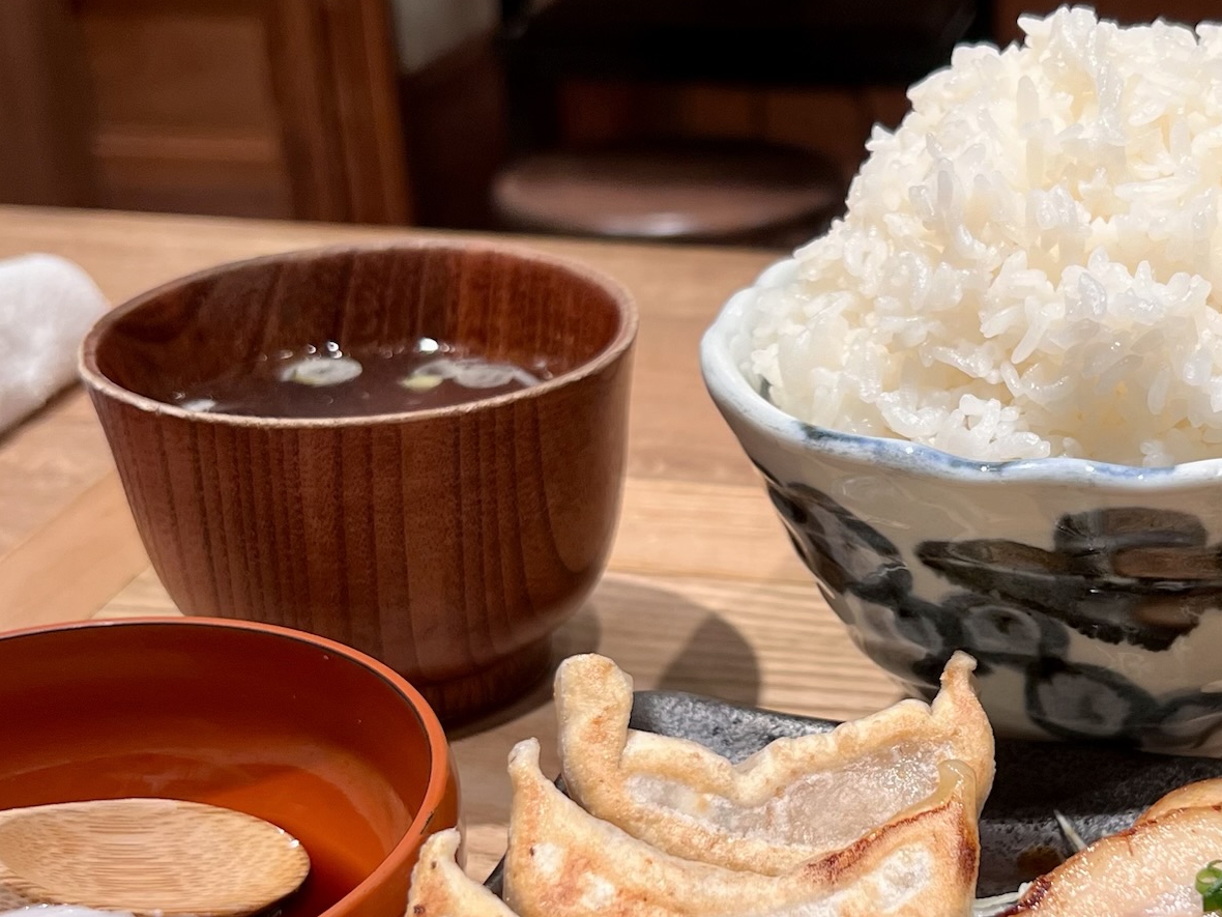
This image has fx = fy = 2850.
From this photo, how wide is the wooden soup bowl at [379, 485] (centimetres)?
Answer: 10.4 centimeters
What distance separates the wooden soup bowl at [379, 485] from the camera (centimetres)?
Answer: 52.6 centimeters
